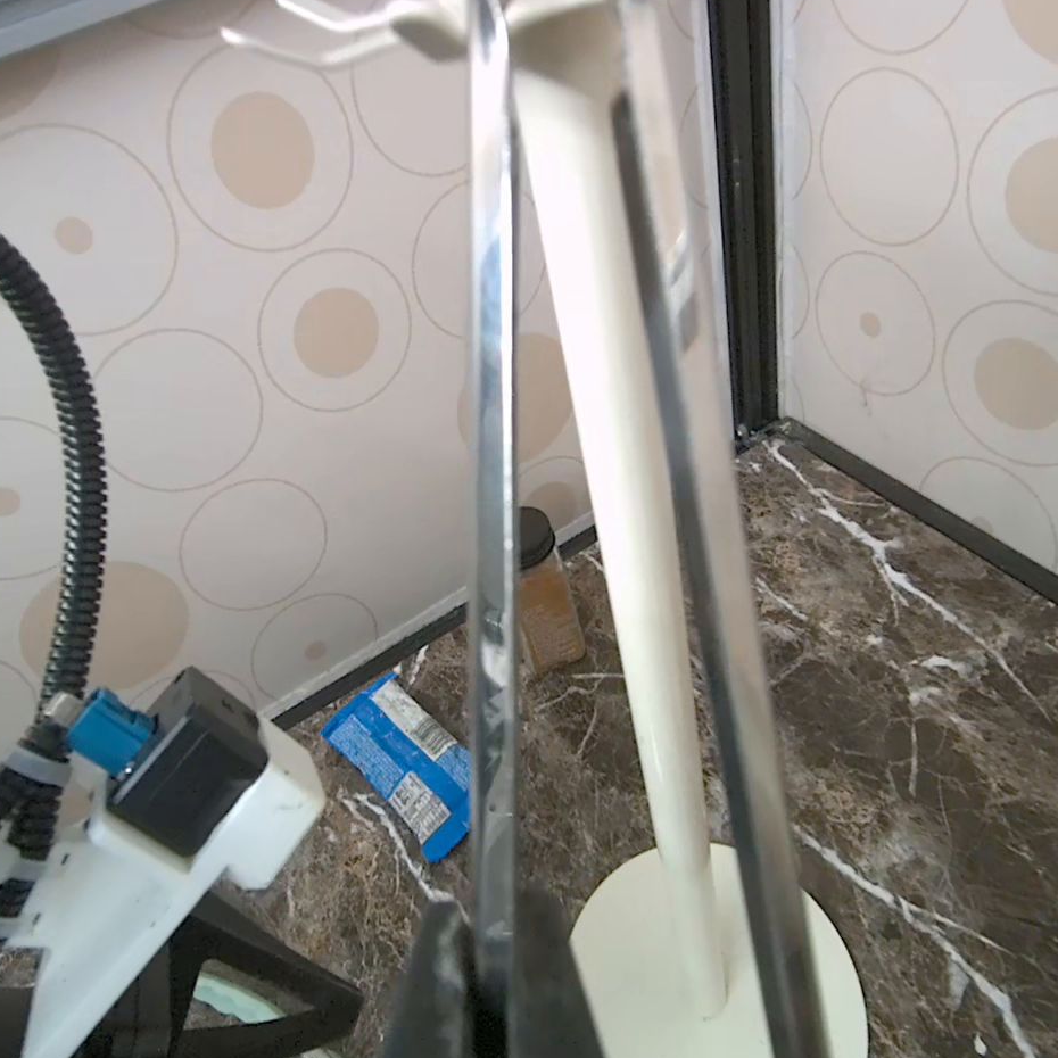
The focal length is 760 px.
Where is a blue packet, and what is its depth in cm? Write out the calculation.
Position in the image: (383, 733)
Endpoints: (380, 793), (448, 735)
Size in pixels = sqrt((448 - 380)^2 + (793 - 735)^2) = 89 px
True size ≈ 5.4 cm
Depth = focal length * true size / size in pixels = 760 * 5.4 / 89 = 46.1 cm
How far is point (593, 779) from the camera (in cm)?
46.3
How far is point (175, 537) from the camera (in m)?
0.524
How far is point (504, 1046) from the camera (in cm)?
7.3
